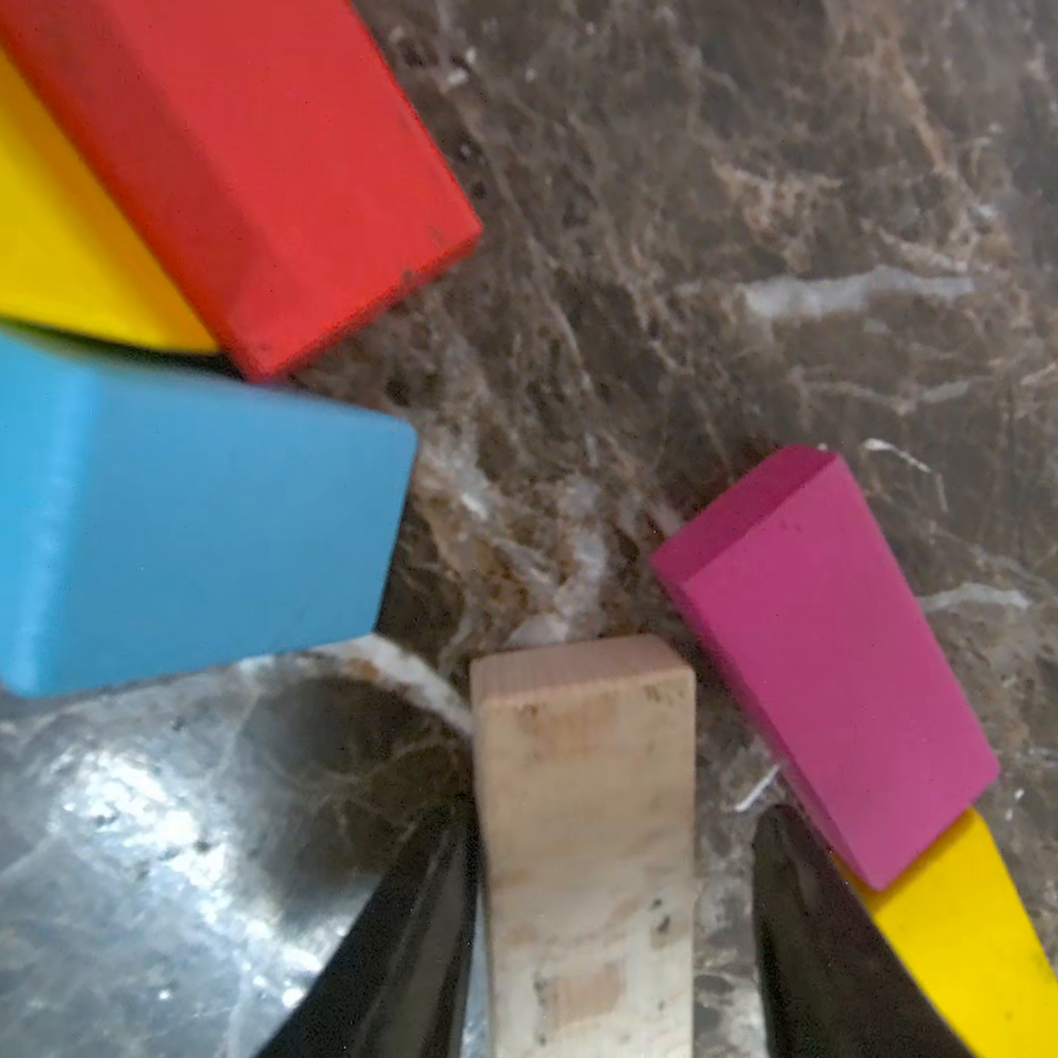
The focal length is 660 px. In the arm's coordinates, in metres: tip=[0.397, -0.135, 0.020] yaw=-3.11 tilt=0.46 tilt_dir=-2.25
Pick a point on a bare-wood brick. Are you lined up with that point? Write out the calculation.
Bare-wood brick: pixel (585, 840)
Going straight down, the gripper lands at: (608, 840)
Error right in the image ≈ -0.005 m
Error up in the image ≈ 0.005 m
Image right, in the arm's axes = (cos(yaw), sin(yaw)) = (cos(-3.11), sin(-3.11)) = (-1.000, -0.032)
Image up, in the arm's axes = (-sin(yaw), cos(yaw)) = (0.032, -1.000)
Move = error right * image right + error up * image up = -0.005 * (-1.000, -0.032) + 0.005 * (0.032, -1.000) = (0.005, -0.005) m
New position = tip + move = (0.397, -0.135) + (0.005, -0.005) = (0.402, -0.140) m
Distance to move = sqrt(0.005^2 + (-0.005)^2) = 0.007 m
Lined up (within 0.02 m)? 0.007 < 0.02, so yes
